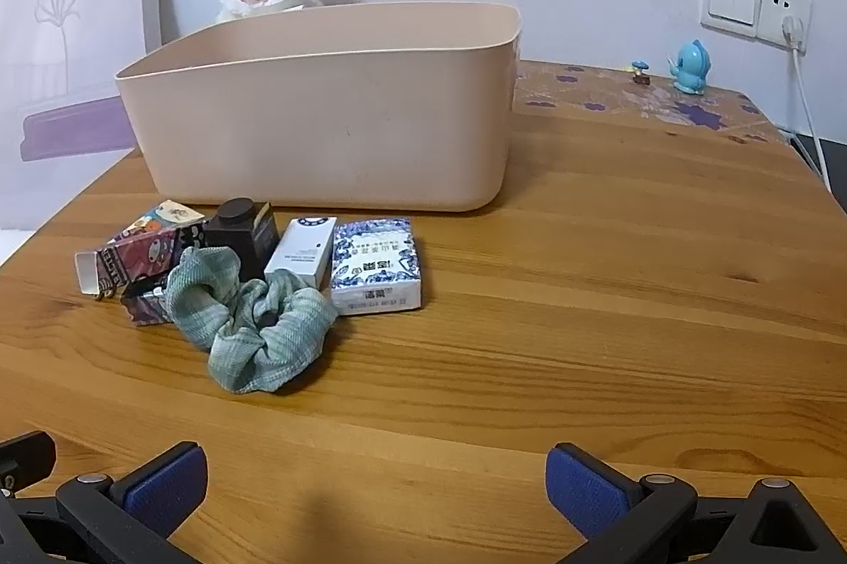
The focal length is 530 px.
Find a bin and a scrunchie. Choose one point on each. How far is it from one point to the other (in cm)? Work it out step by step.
Bin: pixel (317, 111), depth ≈ 30.8 cm
Scrunchie: pixel (256, 320), depth ≈ 27.2 cm
Gap across the image ≈ 13.3 cm
Depth gap = 30.8 − 27.2 = 3.6 cm
Total distance = √(gap across the image² + depth gap²) = √(13.3² + 3.6²) = 13.8 cm
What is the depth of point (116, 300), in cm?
32.6
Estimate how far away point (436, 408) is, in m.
0.241
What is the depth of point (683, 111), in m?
0.511
